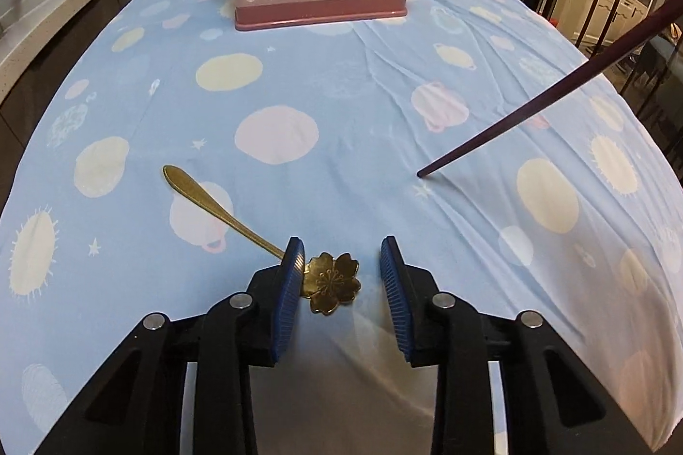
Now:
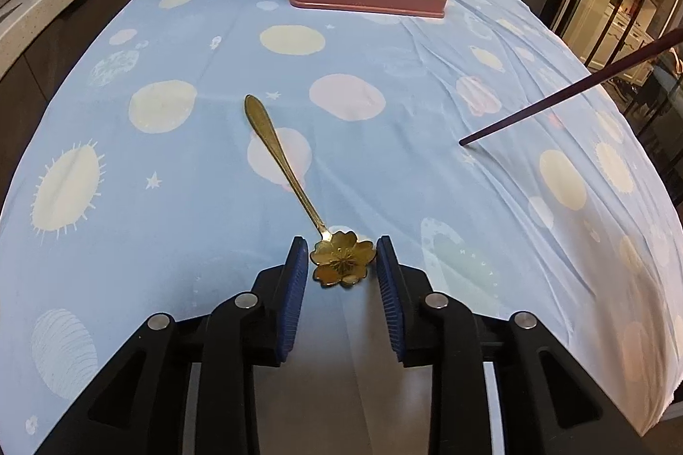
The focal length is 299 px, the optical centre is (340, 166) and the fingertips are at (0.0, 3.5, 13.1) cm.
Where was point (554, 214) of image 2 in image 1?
[535, 244]
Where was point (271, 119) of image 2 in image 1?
[191, 175]
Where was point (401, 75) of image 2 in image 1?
[344, 96]
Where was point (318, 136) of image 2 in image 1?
[239, 187]
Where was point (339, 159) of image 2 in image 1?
[259, 214]
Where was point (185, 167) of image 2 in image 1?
[118, 232]
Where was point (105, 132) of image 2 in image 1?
[57, 197]
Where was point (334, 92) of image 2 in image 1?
[261, 131]
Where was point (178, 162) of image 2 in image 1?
[112, 227]
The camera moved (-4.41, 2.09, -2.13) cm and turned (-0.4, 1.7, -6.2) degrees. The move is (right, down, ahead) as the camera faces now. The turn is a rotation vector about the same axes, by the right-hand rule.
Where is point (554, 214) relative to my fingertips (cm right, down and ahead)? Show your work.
Match in image 1: (535, 244)
Lens distortion: too large to triangulate
Depth by eye ≈ 15.8 cm
Right of the camera ≈ 14.1 cm
Down from the camera ≈ 3.1 cm
Offset = (right, down, depth) - fingertips = (14.1, 3.1, 15.8) - (0.0, 3.5, 13.1) = (14.1, -0.4, 2.7) cm
Would the fingertips close on that exact spot? no
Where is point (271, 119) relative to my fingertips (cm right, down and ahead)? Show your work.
Match in image 1: (191, 175)
Lens distortion: too large to triangulate
Depth by eye ≈ 17.1 cm
Right of the camera ≈ -4.1 cm
Down from the camera ≈ -2.8 cm
Offset = (right, down, depth) - fingertips = (-4.1, -2.8, 17.1) - (0.0, 3.5, 13.1) = (-4.1, -6.3, 4.0) cm
Would the fingertips close on that exact spot? no
